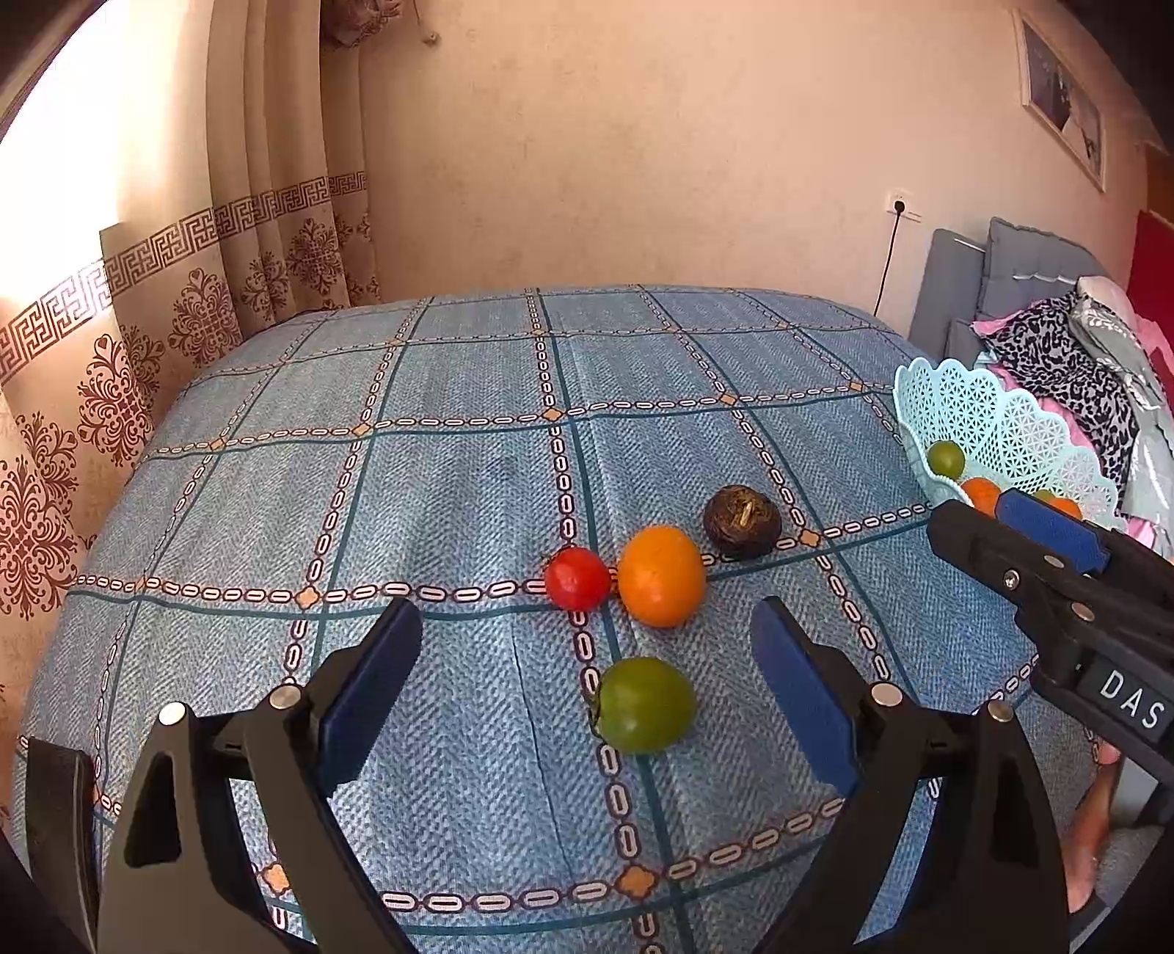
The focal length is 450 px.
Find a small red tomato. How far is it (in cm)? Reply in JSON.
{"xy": [577, 577], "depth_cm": 17.8}
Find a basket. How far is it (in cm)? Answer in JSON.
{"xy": [943, 398], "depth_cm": 26.8}
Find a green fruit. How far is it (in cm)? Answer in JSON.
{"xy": [646, 707], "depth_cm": 12.9}
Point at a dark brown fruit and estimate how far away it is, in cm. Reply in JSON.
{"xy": [743, 525], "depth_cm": 19.8}
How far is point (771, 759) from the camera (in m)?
0.136
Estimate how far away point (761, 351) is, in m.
0.374
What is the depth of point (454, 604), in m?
0.187
